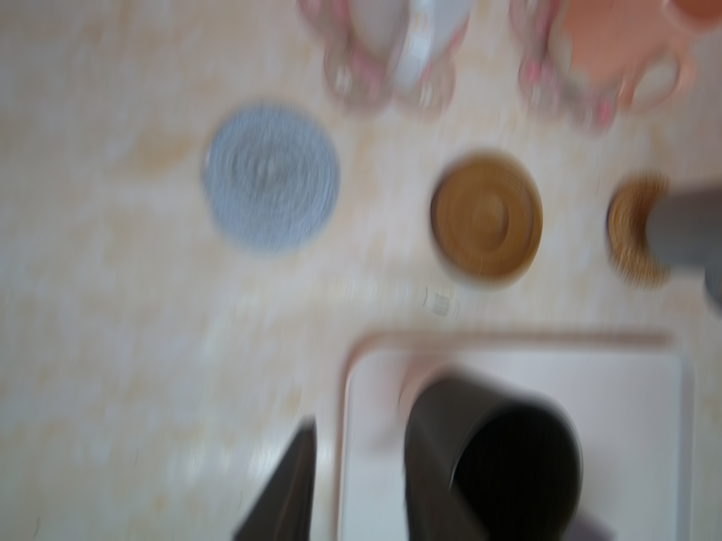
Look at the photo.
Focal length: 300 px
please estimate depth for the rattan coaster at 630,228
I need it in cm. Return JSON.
{"answer_cm": 31.6}

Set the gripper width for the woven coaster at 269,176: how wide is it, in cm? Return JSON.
{"answer_cm": 10.5}

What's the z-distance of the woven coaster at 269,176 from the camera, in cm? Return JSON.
{"answer_cm": 23.7}

